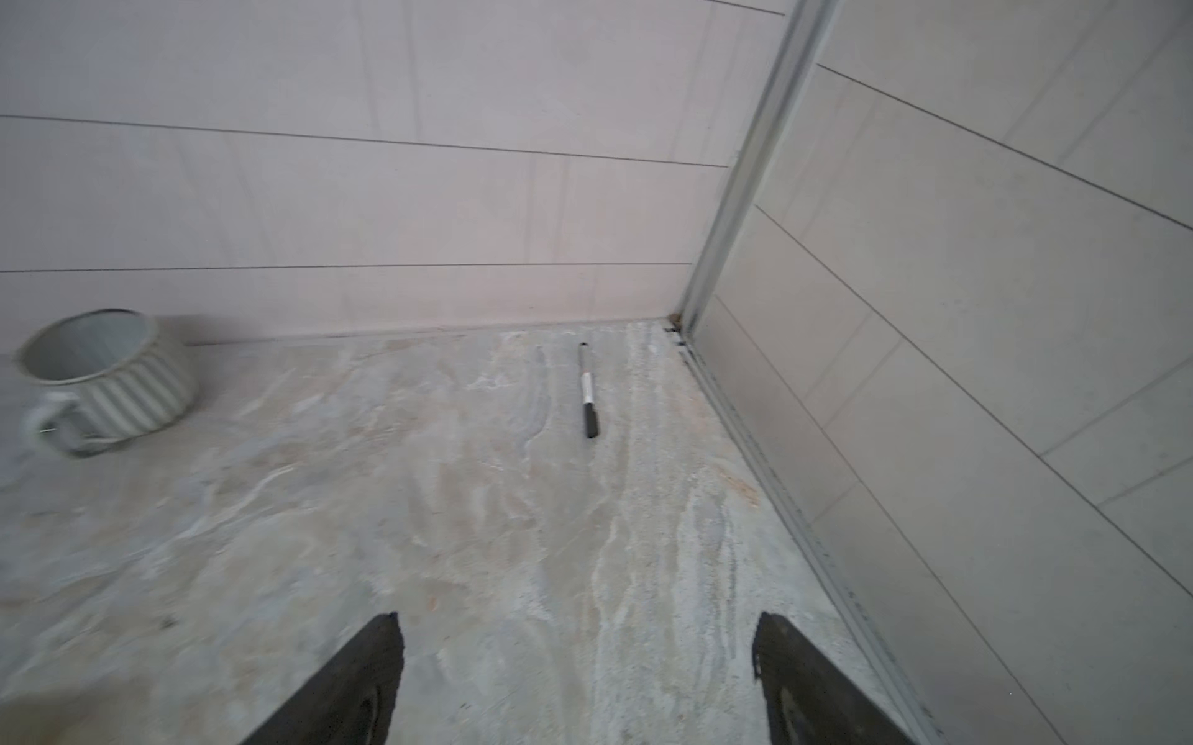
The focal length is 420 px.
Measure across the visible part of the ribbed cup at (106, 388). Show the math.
Physical span ~ 12.7 cm
Edge pixels: (90, 311), (118, 443)
Span in pixels = sqrt((118 - 90)**2 + (443 - 311)**2) = 135 px
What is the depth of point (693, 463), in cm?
44.6
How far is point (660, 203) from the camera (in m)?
0.520
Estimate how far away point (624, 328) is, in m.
0.592
